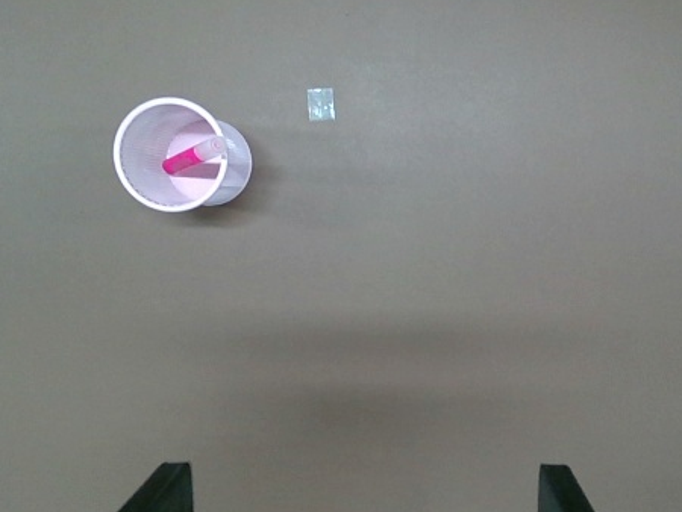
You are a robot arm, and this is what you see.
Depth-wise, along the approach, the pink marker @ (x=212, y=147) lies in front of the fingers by 0.303 metres.
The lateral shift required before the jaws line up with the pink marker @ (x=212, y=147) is 0.140 metres to the left.
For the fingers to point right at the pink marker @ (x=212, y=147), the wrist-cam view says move up.
